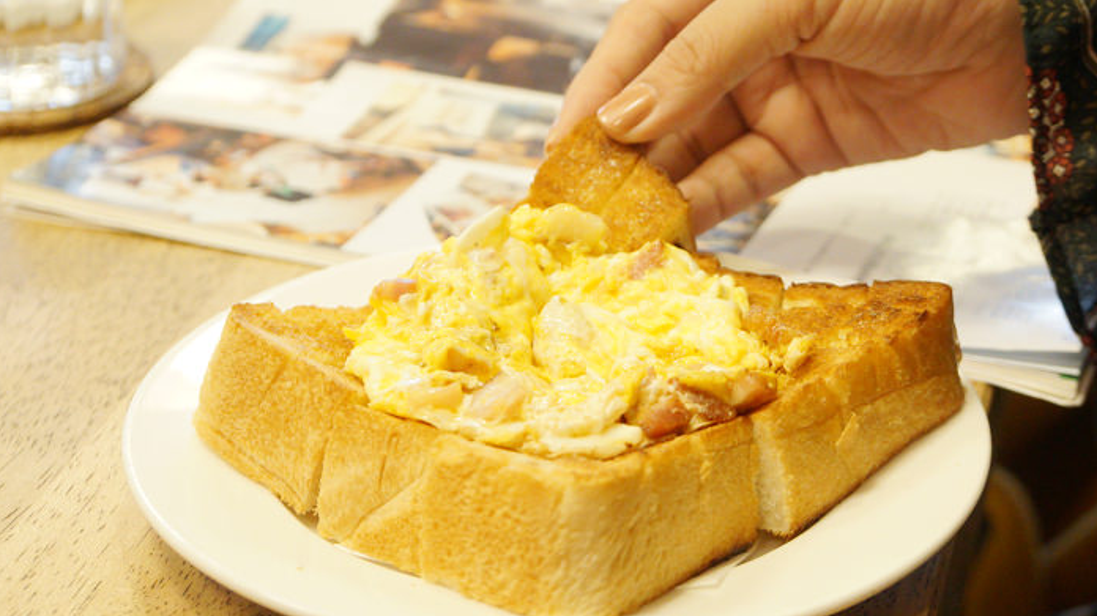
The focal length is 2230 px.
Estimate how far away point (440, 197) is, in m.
0.678
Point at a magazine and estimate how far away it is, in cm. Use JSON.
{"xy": [505, 29], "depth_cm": 78.9}
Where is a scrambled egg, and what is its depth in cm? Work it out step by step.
Pixel: (555, 337)
Endpoints: (350, 334), (763, 344)
Apparent span = sqrt((763 - 350)^2 + (344 - 334)^2) = 413 px
Actual span: about 9.4 cm
Distance = focal length * actual span / apparent span = 2230 * 9.4 / 413 = 50.8 cm
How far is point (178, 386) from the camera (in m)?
0.535
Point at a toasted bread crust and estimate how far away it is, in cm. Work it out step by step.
Pixel: (585, 500)
Endpoints: (207, 443), (957, 399)
Apparent span = sqrt((957 - 207)^2 + (443 - 399)^2) = 751 px
Actual span: about 16.7 cm
Distance = focal length * actual span / apparent span = 2230 * 16.7 / 751 = 49.6 cm
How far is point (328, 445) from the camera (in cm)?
49.6
